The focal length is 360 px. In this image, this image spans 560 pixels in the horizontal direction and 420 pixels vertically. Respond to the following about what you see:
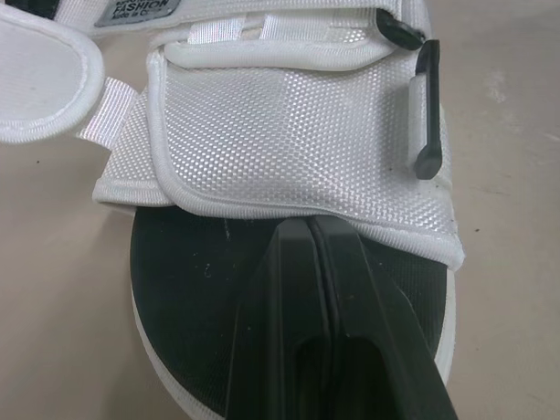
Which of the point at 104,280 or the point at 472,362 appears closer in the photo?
the point at 472,362

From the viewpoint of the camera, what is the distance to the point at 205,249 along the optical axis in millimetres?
102

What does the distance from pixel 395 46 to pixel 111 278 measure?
13.6 centimetres

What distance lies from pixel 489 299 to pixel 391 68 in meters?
0.081

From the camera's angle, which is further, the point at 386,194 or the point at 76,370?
the point at 76,370

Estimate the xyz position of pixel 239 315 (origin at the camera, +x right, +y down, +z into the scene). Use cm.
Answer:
(-0.7, 1.8, 6.2)

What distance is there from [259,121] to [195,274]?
4.8 cm

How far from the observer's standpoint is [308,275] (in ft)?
0.209

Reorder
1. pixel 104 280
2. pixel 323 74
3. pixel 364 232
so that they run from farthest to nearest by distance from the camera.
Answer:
pixel 104 280 → pixel 323 74 → pixel 364 232

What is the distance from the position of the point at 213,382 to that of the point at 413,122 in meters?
0.085

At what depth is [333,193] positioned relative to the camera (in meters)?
0.092

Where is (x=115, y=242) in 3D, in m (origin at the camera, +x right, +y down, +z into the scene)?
(-0.074, 0.015, 0.160)

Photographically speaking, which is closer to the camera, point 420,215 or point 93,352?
point 420,215

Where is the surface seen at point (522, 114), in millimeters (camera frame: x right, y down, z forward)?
(126, -50, 185)

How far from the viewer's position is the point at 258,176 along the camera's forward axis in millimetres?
97

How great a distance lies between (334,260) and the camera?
2.63 inches

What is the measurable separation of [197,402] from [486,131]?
0.583ft

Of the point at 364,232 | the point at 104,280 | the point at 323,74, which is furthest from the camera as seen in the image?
the point at 104,280

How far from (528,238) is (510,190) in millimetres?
27

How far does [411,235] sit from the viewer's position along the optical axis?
91 mm

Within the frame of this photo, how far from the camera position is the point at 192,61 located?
0.407 feet

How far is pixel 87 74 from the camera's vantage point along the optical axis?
11.3 centimetres

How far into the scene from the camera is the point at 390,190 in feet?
0.312
